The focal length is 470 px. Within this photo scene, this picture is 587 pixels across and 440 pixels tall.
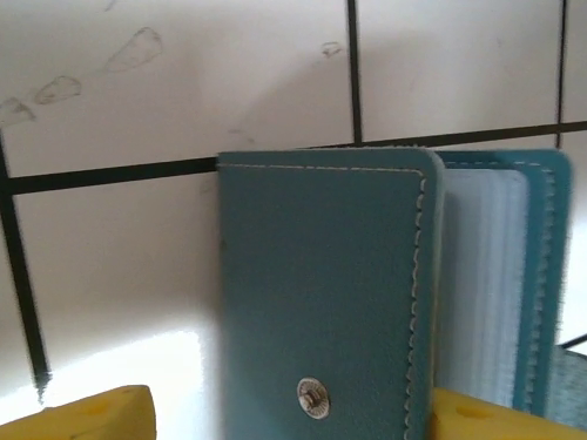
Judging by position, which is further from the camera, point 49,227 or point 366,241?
point 49,227

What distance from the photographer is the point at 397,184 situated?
0.255 feet

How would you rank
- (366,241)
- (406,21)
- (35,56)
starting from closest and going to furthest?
(366,241) → (35,56) → (406,21)

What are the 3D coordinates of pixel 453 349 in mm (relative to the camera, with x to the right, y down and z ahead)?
(35, 28, 101)

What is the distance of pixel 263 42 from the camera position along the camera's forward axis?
130 millimetres

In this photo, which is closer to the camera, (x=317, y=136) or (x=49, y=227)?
(x=49, y=227)

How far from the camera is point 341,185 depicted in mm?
89

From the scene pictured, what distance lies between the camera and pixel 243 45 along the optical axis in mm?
128

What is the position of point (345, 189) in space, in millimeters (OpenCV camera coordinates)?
(10, -6, 88)

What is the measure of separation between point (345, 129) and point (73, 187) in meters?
0.081

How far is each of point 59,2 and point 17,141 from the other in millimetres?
33

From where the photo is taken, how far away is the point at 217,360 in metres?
0.136

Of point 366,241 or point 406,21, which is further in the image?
point 406,21

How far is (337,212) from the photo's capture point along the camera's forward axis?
0.090 m

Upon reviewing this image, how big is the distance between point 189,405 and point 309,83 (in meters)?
0.101

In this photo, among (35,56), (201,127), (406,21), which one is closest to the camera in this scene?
(35,56)

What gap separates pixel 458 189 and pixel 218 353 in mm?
82

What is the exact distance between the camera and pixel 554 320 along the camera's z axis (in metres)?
0.100

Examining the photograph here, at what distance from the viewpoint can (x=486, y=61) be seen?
0.171 m

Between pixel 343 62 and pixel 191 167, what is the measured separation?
5.7 cm

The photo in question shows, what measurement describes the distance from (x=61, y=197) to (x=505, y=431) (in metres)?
0.105

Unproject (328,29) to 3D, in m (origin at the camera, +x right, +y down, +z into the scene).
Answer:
(0.010, -0.056, 0.139)

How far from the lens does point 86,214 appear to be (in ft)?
0.373
